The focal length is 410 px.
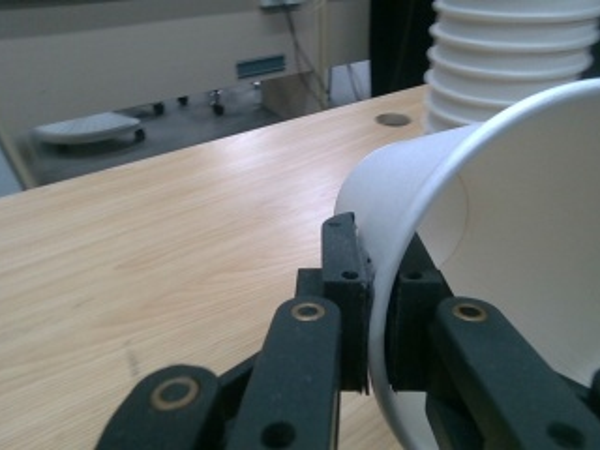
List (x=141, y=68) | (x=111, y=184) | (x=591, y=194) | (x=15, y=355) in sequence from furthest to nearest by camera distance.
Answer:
(x=141, y=68)
(x=111, y=184)
(x=15, y=355)
(x=591, y=194)

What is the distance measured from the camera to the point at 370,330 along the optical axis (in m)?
0.08

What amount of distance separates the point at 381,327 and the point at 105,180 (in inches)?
17.25

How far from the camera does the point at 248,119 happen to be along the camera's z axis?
6.868 feet

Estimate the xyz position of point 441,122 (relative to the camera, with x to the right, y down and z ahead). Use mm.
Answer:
(86, -62, 242)

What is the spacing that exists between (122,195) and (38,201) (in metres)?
0.08

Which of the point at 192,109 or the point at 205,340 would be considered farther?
the point at 192,109

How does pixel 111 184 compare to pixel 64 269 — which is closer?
pixel 64 269

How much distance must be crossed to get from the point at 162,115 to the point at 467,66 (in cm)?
217.7

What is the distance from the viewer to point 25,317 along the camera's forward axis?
0.957 ft

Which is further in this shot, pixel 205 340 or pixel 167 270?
pixel 167 270

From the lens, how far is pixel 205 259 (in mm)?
335

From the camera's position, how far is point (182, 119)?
83.43 inches

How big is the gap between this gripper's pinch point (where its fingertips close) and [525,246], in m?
0.10

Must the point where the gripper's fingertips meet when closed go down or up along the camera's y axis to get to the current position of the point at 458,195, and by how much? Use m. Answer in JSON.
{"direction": "up", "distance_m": 0.021}

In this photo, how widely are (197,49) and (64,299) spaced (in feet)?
4.42

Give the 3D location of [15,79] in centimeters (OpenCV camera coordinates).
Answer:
(-84.1, -43.1, 124.4)

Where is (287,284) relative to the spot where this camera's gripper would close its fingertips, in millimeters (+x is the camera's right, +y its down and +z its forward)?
(-24, 37, 194)

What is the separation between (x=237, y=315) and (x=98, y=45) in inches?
52.40

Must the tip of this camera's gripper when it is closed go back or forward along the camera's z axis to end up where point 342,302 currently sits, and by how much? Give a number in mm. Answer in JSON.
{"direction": "back", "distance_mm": 33}

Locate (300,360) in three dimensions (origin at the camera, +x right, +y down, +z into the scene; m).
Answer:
(0.000, 0.020, 0.061)

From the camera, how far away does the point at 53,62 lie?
1267mm

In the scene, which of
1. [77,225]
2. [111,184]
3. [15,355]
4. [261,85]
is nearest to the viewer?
[15,355]

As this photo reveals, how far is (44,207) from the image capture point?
41.0 centimetres

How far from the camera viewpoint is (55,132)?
181.4 cm

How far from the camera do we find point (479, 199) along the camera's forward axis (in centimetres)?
18.4

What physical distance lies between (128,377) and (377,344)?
21.6cm
